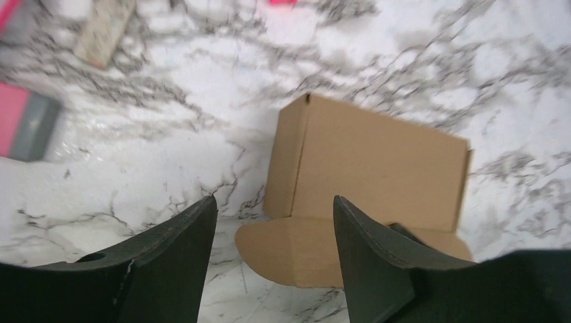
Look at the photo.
### Is the eraser block @ x=28, y=109 less than 3.6 inches from where the fingers end? Reply YES or NO.
NO

### How far should I advance the hand so its fingertips are level with the box @ x=355, y=154 in inches? Digits only.
2.7

### Is the box @ x=355, y=154 found on the right side of the jaws from the camera's view? Reply YES or NO.
YES

